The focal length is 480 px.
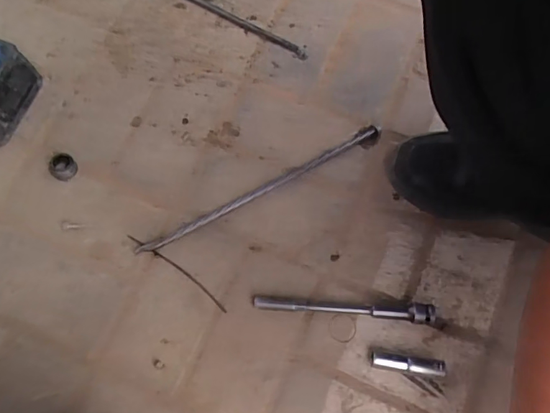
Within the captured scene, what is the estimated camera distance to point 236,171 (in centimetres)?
59.5

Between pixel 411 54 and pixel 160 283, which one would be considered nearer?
pixel 160 283

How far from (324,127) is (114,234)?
0.29 meters

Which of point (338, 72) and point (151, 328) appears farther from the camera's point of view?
point (338, 72)

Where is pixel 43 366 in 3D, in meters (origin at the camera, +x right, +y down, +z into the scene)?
(-0.254, 0.176, 0.524)

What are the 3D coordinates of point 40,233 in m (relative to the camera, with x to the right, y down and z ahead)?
(-0.277, 0.032, 0.563)

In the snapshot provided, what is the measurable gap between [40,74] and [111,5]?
142 millimetres

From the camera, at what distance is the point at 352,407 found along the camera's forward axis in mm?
520

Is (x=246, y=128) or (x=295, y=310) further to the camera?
(x=246, y=128)

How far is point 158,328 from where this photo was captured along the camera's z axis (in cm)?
53.9

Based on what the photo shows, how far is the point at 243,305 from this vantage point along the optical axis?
1.804 feet

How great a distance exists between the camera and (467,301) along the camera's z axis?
55.5cm

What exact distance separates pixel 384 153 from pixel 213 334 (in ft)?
1.00

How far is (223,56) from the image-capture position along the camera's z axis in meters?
0.64

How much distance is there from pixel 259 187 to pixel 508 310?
327 millimetres

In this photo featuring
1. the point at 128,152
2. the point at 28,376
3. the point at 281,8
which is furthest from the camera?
the point at 281,8

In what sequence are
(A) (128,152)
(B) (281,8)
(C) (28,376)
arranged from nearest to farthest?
(C) (28,376) < (A) (128,152) < (B) (281,8)

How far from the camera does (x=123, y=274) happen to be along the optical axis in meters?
0.55

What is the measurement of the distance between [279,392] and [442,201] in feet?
0.94

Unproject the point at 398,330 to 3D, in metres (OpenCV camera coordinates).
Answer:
(0.140, 0.141, 0.543)

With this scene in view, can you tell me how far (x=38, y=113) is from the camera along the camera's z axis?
2.020ft

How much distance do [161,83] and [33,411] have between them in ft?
1.37

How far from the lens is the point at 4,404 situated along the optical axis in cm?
51.3
